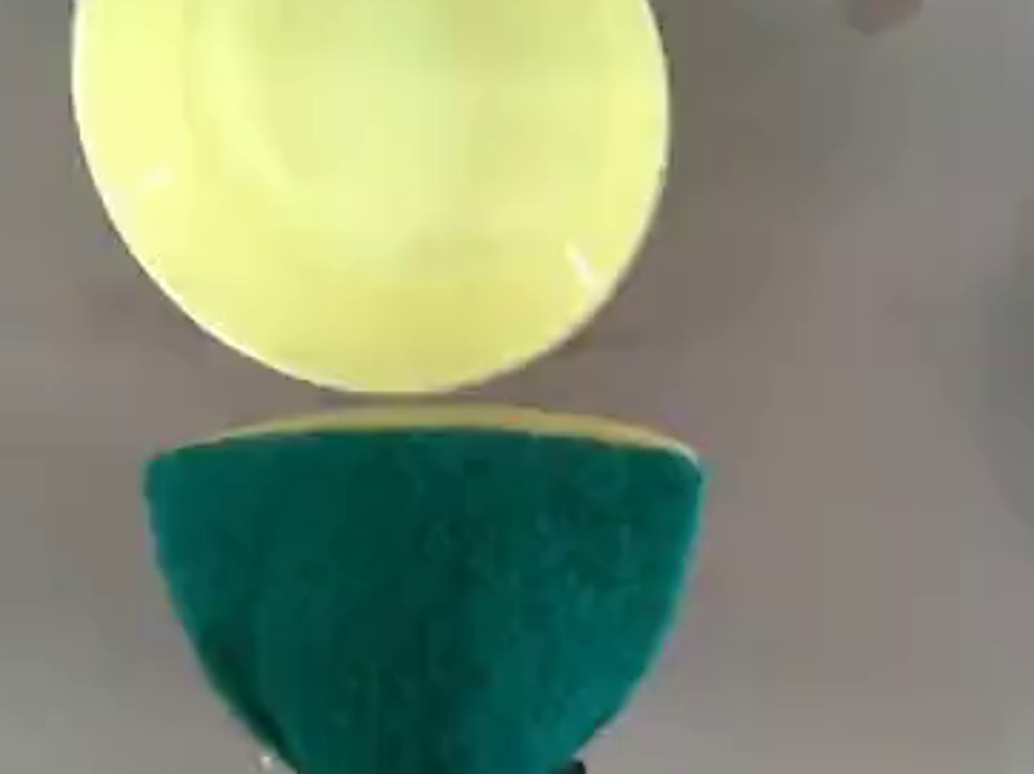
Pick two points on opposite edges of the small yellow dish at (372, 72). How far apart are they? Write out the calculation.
True span ~ 11.6 cm
Opposite edges: (75, 89), (664, 89)
Apparent span = 664 - 75 = 589 px
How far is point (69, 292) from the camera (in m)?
0.292
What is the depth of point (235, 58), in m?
0.249
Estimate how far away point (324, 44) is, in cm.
24.9
